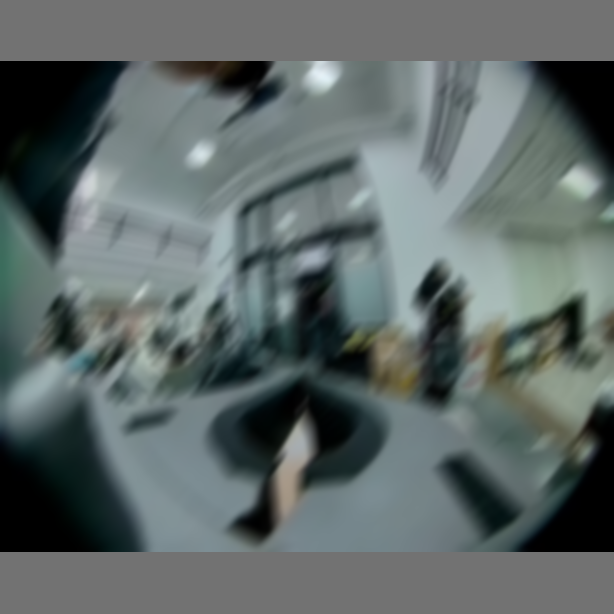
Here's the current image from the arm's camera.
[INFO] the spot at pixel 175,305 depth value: 534 cm.
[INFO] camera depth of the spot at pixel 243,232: 359 cm.
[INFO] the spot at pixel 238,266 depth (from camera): 351 cm.
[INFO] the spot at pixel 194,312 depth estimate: 362 cm.
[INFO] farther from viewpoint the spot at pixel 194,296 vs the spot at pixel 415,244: The spot at pixel 194,296.
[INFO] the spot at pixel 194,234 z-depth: 342 cm.
